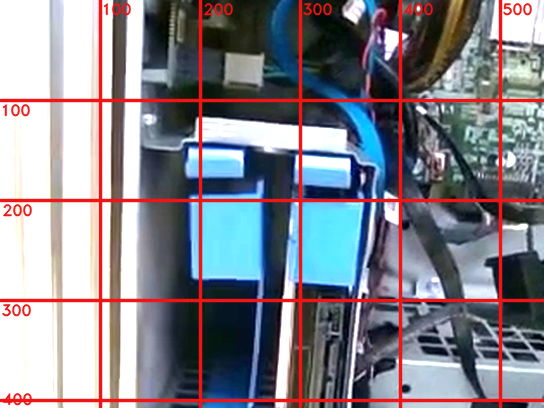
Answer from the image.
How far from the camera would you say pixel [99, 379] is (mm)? 391 millimeters
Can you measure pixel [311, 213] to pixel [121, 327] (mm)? 65 millimeters
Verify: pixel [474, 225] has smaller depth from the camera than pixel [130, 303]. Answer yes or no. no
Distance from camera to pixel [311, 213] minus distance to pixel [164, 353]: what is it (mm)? -71 millimeters
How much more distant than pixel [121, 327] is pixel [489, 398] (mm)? 72 millimeters
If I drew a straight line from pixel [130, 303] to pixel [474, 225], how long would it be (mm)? 198 millimeters
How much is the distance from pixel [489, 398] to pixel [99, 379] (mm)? 223 millimeters
